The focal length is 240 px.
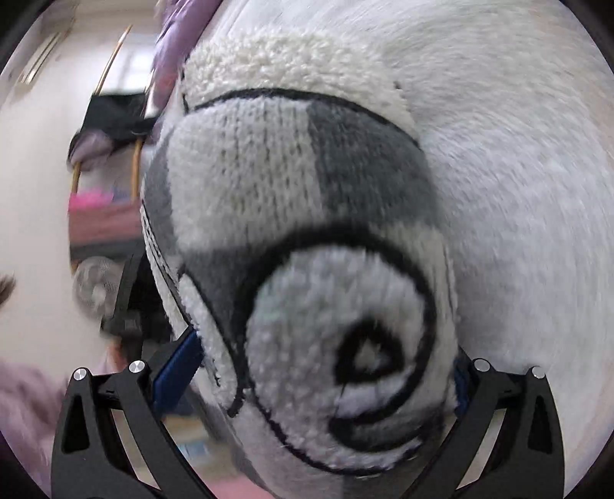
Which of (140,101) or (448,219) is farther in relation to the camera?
(140,101)

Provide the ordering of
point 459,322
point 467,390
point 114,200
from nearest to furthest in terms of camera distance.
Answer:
point 467,390
point 459,322
point 114,200

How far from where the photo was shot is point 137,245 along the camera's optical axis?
116.1cm

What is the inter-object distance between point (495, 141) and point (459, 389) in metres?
0.09

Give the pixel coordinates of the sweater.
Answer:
(299,237)

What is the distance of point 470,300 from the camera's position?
0.245 feet

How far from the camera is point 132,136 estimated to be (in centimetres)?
109.8

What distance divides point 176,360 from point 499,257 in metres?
0.13

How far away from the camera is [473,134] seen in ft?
0.21

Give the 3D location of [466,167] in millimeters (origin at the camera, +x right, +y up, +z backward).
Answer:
(61, 32, -70)

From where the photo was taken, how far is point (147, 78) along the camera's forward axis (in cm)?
141.5

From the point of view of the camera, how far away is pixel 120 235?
1.09 meters

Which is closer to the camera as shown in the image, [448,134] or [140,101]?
[448,134]

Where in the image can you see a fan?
(96, 288)

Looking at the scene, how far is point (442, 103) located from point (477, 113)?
0.052ft

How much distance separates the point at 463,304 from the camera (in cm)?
7.7

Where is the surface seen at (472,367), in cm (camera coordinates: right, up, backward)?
(5.9, -4.2, -6.2)

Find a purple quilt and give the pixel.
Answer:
(173, 45)

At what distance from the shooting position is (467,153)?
6.9 centimetres

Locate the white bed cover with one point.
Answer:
(518,173)
